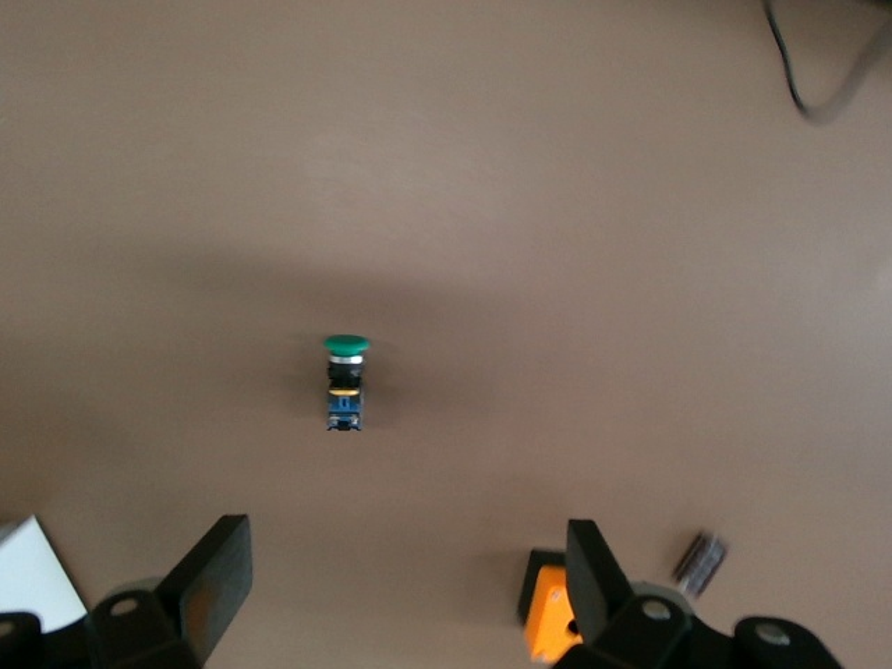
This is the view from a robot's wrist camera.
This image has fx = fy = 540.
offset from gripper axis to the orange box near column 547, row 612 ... 104 millimetres right, 233 millimetres down
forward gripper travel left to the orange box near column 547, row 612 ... 307 millimetres
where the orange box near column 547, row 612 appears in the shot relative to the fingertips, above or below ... below
